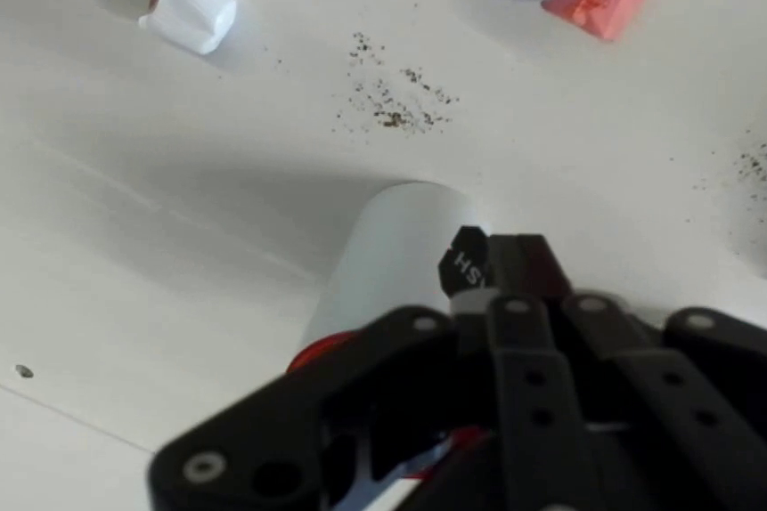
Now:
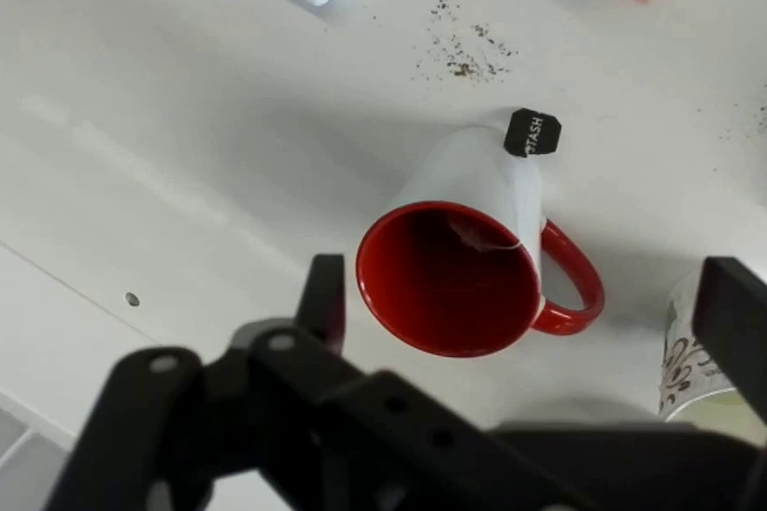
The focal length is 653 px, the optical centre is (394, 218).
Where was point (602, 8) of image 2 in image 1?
[559, 49]
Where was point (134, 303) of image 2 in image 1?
[26, 374]
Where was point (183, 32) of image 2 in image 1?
[36, 81]
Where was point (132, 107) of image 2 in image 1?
out of view
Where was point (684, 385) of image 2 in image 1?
hidden
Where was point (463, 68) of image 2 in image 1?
[394, 117]
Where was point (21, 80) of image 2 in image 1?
out of view
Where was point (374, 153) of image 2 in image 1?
[294, 212]
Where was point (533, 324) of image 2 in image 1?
hidden
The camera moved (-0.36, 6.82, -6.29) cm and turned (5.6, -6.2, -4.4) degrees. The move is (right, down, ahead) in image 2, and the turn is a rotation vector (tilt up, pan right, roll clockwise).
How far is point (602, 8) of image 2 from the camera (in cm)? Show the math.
Same point in image 1: (559, 49)
Lens distortion: small
Without the rotation = (559, 49) rotated by (-5.6, 6.2, 4.4) degrees = (643, 127)
Parallax in y = 127 - 8 = 119 px
Pixels from centre = 127 - 218 = -91 px
Depth = (focal length * move down - pixels from centre * move ahead) / parallax = (653 * 6.82 - (-91) * (-6.29)) / 119 = (4453.46 - 572.39) / 119 = 3881.07 / 119 = 32.6 cm
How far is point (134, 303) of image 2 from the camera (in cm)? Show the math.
Same point in image 1: (26, 374)
Lens distortion: small
Without the rotation = (26, 374) rotated by (-5.6, 6.2, 4.4) degrees = (93, 407)
Parallax in y = 407 - 303 = 104 px
Pixels from centre = 407 - 218 = 189 px
Depth = (focal length * move down - pixels from centre * move ahead) / parallax = (653 * 6.82 - 189 * (-6.29)) / 104 = (4453.46 - (-1188.81)) / 104 = 5642.27 / 104 = 54.3 cm
